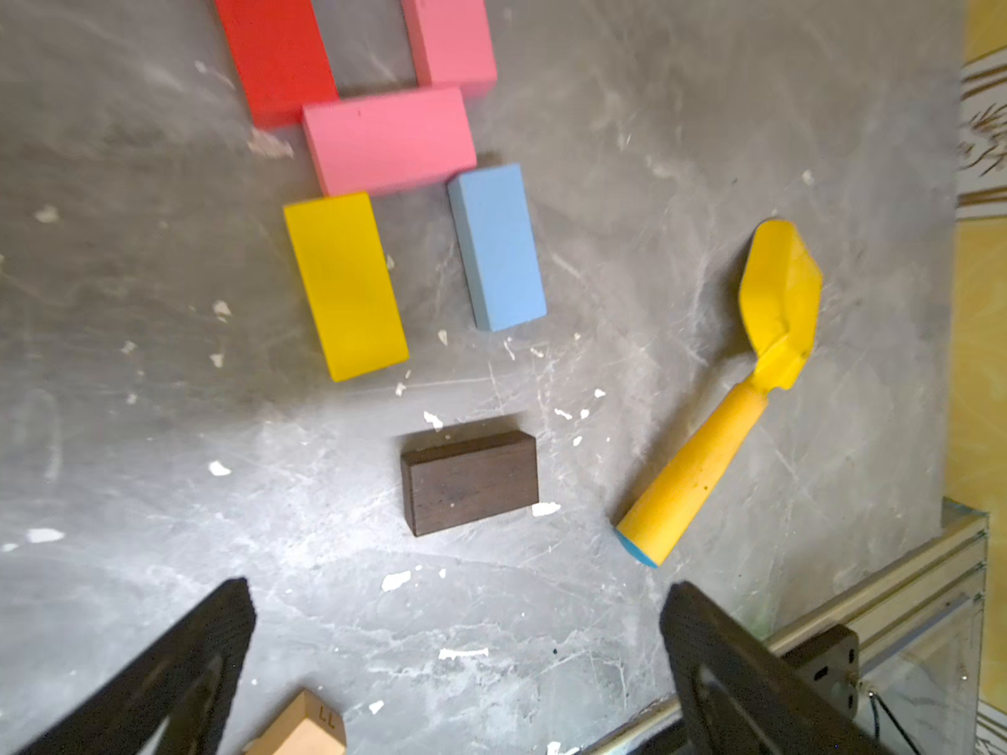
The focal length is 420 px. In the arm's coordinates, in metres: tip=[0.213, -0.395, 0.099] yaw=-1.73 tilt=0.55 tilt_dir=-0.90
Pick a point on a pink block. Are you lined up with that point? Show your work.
Pink block: at (389, 143)
Going straight down, the gripper lands at: (367, 477)
Gap right in the image ≈ 0.007 m
Gap up in the image ≈ 0.123 m
Image right, in the arm's axes = (cos(yaw), sin(yaw)) = (cos(-1.73), sin(-1.73)) = (-0.159, -0.987)
Image up, in the arm's axes = (-sin(yaw), cos(yaw)) = (0.987, -0.159)
Move = gap right × image right + gap up × image up = 0.007 × (-0.159, -0.987) + 0.123 × (0.987, -0.159) = (0.120, -0.026) m
Target = tip + move = (0.213, -0.395) + (0.120, -0.026) = (0.333, -0.421) m
Distance to move = √(0.120² + (-0.026)²) = 0.123 m
Lined up (within 0.02 m)? 0.123 ≥ 0.02, so no
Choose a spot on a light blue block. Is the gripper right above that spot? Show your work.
Light blue block: at (490, 208)
Going straight down, the gripper lands at: (367, 477)
Gap right in the image ≈ 0.048 m
Gap up in the image ≈ 0.105 m
Image right, in the arm's axes = (cos(yaw), sin(yaw)) = (cos(-1.73), sin(-1.73)) = (-0.159, -0.987)
Image up, in the arm's axes = (-sin(yaw), cos(yaw)) = (0.987, -0.159)
Move = gap right × image right + gap up × image up = 0.048 × (-0.159, -0.987) + 0.105 × (0.987, -0.159) = (0.096, -0.064) m
Target = tip + move = (0.213, -0.395) + (0.096, -0.064) = (0.309, -0.459) m
Distance to move = √(0.096² + (-0.064)²) = 0.115 m
Lined up (within 0.02 m)? 0.115 ≥ 0.02, so no
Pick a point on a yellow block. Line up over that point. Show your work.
Yellow block: at (330, 226)
Going straight down, the gripper lands at: (367, 477)
Gap right in the image ≈ -0.015 m
Gap up in the image ≈ 0.093 m
Image right, in the arm's axes = (cos(yaw), sin(yaw)) = (cos(-1.73), sin(-1.73)) = (-0.159, -0.987)
Image up, in the arm's axes = (-sin(yaw), cos(yaw)) = (0.987, -0.159)
Move = gap right × image right + gap up × image up = -0.015 × (-0.159, -0.987) + 0.093 × (0.987, -0.159) = (0.094, 0.000) m
Target = tip + move = (0.213, -0.395) + (0.094, 0.000) = (0.307, -0.395) m
Distance to move = √(0.094² + 0.000²) = 0.094 m
Lined up before the move (within 0.02 m)? 0.094 ≥ 0.02, so no
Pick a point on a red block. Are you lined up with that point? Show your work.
Red block: at (272, 29)
Going straight down, the gripper lands at: (367, 477)
Gap right in the image ≈ -0.033 m
Gap up in the image ≈ 0.152 m
Image right, in the arm's axes = (cos(yaw), sin(yaw)) = (cos(-1.73), sin(-1.73)) = (-0.159, -0.987)
Image up, in the arm's axes = (-sin(yaw), cos(yaw)) = (0.987, -0.159)
Move = gap right × image right + gap up × image up = -0.033 × (-0.159, -0.987) + 0.152 × (0.987, -0.159) = (0.155, 0.008) m
Target = tip + move = (0.213, -0.395) + (0.155, 0.008) = (0.368, -0.387) m
Distance to move = √(0.155² + 0.008²) = 0.155 m
Lined up (within 0.02 m)? 0.155 ≥ 0.02, so no
